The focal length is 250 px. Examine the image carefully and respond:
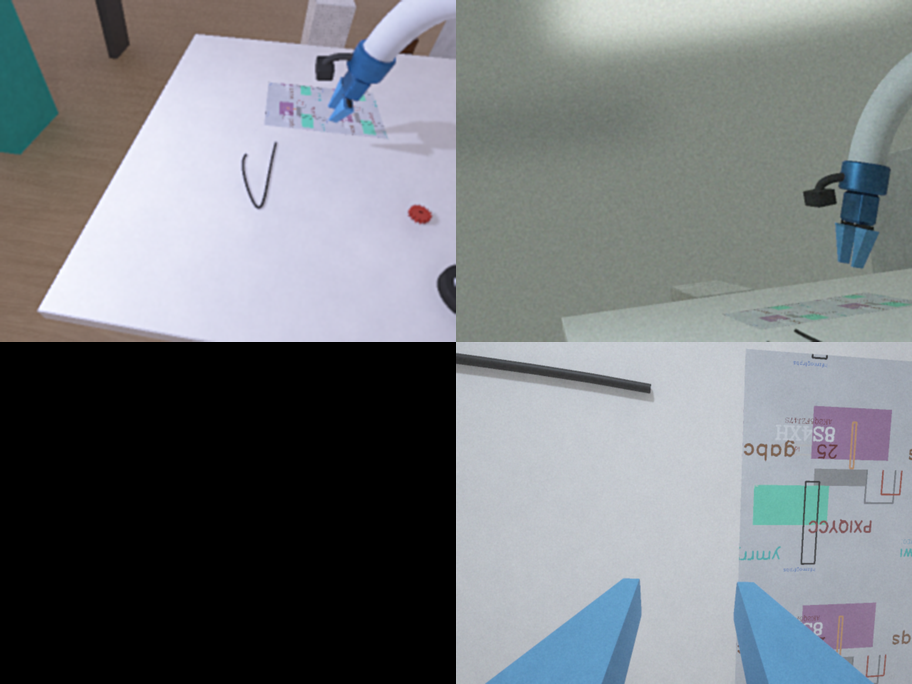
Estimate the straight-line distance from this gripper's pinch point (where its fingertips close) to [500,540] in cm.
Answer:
14.2

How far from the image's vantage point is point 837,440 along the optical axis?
0.612 ft

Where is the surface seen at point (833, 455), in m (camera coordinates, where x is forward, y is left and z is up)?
(0.187, -0.110, 0.043)

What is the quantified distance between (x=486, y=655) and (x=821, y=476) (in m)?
0.267

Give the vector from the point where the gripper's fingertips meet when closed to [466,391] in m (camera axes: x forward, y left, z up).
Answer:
(0.060, 0.136, 0.108)

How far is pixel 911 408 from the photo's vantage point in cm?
19.1

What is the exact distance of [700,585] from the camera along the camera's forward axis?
0.609 ft

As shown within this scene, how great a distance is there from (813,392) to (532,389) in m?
0.190

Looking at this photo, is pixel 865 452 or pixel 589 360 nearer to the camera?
pixel 589 360

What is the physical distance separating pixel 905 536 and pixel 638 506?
0.686ft

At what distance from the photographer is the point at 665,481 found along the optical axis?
176mm

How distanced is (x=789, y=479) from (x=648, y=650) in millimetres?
162

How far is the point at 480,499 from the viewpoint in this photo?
16.4 cm

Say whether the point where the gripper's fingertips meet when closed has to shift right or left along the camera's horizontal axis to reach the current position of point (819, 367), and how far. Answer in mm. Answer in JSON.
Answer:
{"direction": "right", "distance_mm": 95}

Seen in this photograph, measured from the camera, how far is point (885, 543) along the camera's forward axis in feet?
0.651

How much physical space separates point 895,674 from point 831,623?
0.077 meters

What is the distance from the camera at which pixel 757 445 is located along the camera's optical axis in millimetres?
180

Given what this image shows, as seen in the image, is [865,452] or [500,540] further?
[865,452]

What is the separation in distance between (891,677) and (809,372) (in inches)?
9.91

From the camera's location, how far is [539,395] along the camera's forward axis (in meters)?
0.162

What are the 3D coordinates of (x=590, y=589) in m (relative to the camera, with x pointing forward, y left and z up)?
(0.177, 0.065, -0.054)

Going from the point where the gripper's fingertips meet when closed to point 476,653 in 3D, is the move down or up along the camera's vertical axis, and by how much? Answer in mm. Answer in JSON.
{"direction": "down", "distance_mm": 63}

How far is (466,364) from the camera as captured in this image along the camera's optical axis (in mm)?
153

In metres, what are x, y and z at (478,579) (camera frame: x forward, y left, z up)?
(0.168, 0.137, -0.044)
